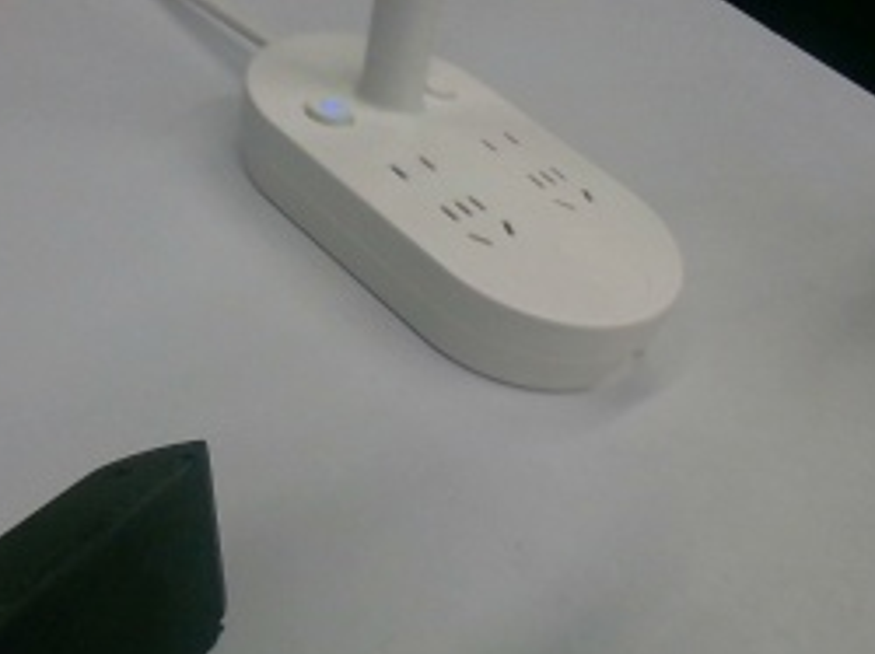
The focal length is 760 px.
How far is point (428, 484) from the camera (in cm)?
20.8
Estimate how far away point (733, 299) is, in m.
0.32
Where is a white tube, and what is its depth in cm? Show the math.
Position in the image: (390, 47)
Edges: (370, 44), (429, 55)
Size in the image = √((429 - 370)² + (55 - 44)²) = 60 px
Actual size ≈ 2.0 cm
Depth = focal length · actual size / size in the image = 760 · 2.0 / 60 = 25.3 cm
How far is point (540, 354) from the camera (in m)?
0.23
